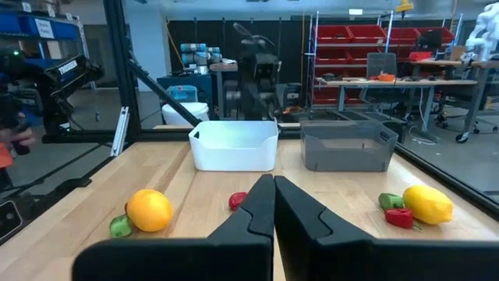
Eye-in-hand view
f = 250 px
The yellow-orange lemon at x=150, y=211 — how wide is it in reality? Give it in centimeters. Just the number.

6.8

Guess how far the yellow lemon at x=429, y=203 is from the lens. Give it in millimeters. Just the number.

364

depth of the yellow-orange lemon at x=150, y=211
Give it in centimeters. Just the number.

34.9

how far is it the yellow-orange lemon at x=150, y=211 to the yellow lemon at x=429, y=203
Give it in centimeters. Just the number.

39.8

